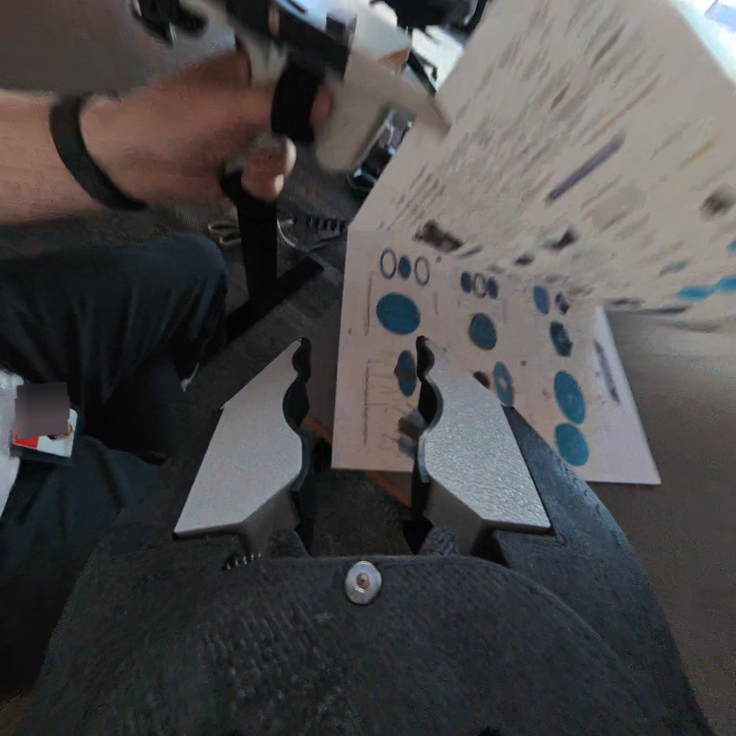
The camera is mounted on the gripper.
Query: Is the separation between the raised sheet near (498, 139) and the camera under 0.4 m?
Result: Yes.
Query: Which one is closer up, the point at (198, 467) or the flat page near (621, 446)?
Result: The point at (198, 467).
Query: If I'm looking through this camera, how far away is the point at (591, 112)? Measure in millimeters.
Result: 160 mm.
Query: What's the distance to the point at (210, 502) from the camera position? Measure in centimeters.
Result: 6.7 cm.
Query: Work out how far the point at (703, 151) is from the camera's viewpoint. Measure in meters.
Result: 0.164 m.
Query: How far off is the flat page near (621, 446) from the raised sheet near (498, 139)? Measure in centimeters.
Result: 27.2 cm.
